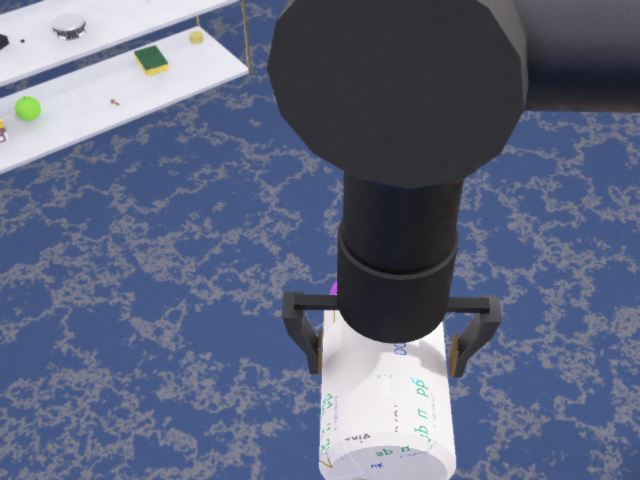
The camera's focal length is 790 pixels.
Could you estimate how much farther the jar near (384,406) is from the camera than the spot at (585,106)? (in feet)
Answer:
by 0.5 ft
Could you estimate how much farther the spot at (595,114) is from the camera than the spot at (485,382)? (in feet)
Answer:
by 2.0 ft
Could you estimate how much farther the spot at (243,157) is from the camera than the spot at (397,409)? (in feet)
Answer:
by 5.3 ft
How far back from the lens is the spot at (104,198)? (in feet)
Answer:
6.6 ft, roughly.
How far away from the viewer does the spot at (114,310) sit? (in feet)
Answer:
Estimated at 5.8 ft.
